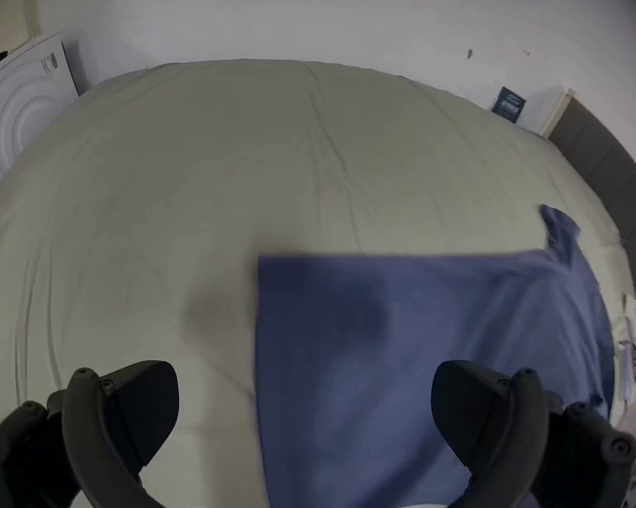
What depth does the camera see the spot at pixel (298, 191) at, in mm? It's 244 millimeters away.
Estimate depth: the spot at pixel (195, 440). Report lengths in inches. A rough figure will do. Close to 5 inches.
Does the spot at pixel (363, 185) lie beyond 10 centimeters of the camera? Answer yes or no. yes
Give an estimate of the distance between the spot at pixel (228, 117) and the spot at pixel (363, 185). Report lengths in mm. 246 millimeters
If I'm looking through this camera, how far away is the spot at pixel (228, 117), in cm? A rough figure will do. It's 32 centimeters away.
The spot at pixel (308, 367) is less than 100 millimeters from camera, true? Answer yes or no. no
